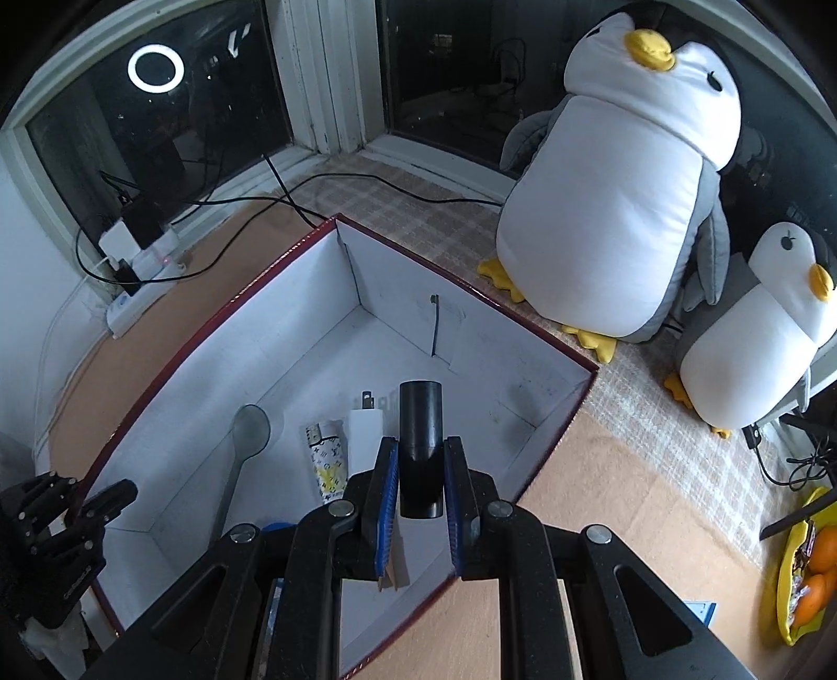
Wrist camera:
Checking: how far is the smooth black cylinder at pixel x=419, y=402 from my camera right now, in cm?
11.8 centimetres

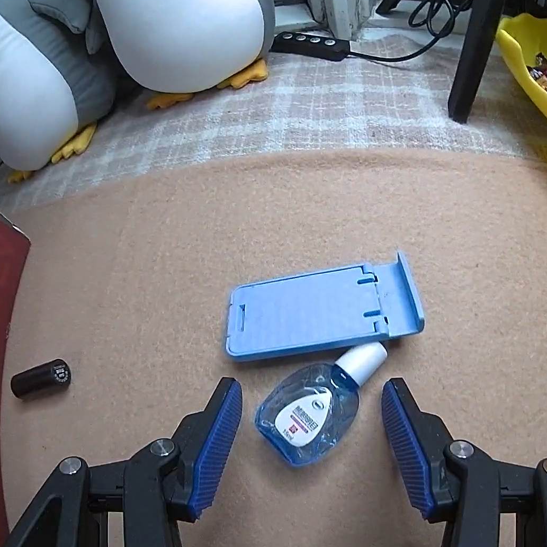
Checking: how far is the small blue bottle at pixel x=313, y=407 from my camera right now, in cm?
11.0 centimetres

